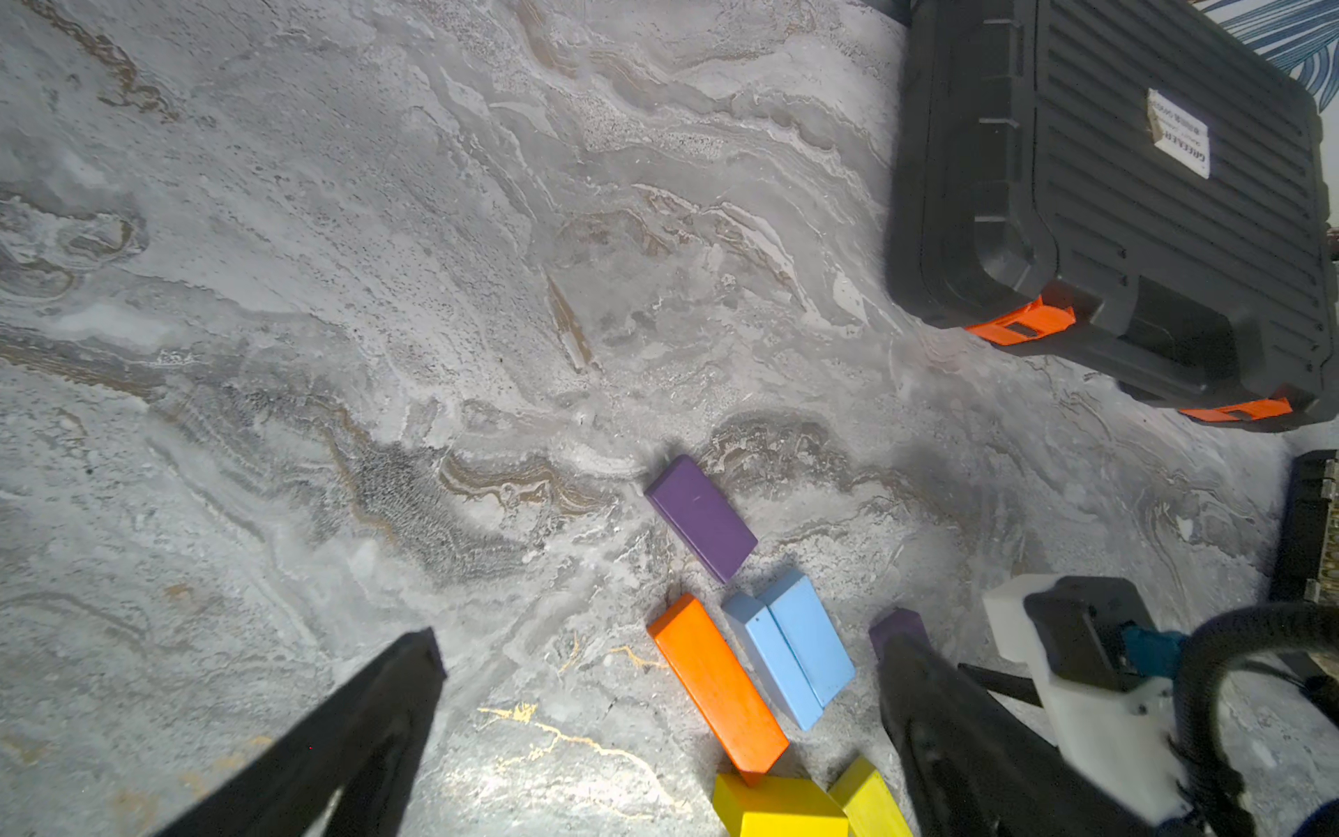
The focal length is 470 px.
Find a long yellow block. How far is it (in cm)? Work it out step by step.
Location: (783, 806)
Edges: (713, 805), (837, 805)
Apparent span = 837 - 713 = 124 px
Actual span ≈ 6.4 cm
Distance from the camera = focal length * actual span / apparent span = 470 * 6.4 / 124 = 24.3 cm
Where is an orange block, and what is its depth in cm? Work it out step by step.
Location: (690, 640)
Edges: (669, 609), (771, 766)
Apparent span = sqrt((771 - 669)^2 + (766 - 609)^2) = 187 px
Actual span ≈ 9.2 cm
Distance from the camera = focal length * actual span / apparent span = 470 * 9.2 / 187 = 23.1 cm
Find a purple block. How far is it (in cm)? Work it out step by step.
Location: (685, 498)
Edges: (663, 471), (742, 564)
Apparent span = sqrt((742 - 663)^2 + (564 - 471)^2) = 122 px
Actual span ≈ 6.2 cm
Distance from the camera = focal length * actual span / apparent span = 470 * 6.2 / 122 = 23.9 cm
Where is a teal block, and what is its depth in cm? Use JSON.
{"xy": [750, 620], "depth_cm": 23.1}
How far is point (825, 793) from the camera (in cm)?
24.6
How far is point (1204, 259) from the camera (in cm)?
30.8
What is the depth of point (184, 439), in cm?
19.4
